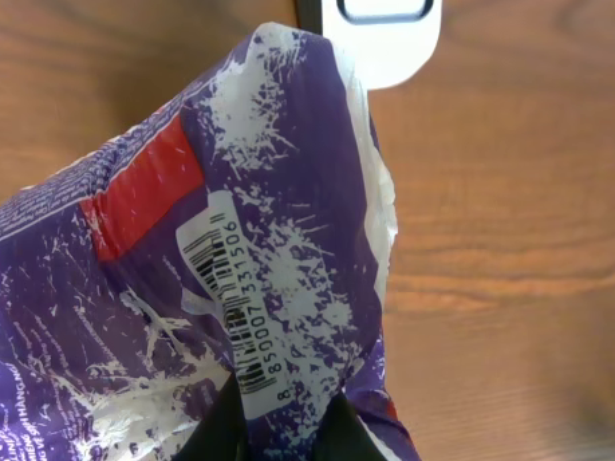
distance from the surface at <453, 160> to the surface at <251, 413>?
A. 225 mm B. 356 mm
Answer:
B.
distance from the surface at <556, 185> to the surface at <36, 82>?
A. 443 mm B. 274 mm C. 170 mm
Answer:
A.
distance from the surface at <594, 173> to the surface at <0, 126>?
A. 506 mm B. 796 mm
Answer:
A.
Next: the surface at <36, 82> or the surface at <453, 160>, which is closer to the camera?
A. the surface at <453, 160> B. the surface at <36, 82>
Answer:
B.
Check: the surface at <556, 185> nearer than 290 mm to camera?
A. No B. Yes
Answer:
A.
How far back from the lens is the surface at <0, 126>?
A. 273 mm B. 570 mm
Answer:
A.
